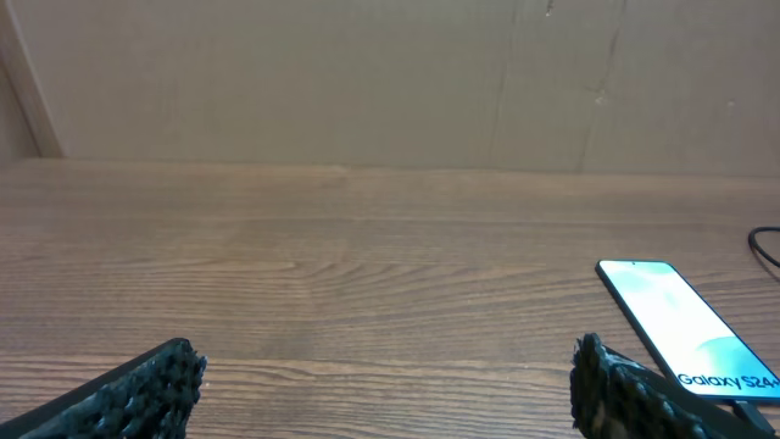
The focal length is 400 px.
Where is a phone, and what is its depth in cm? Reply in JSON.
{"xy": [677, 323], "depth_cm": 33.1}
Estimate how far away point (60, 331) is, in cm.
31.8
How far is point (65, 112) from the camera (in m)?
0.60
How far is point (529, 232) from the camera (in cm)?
46.6
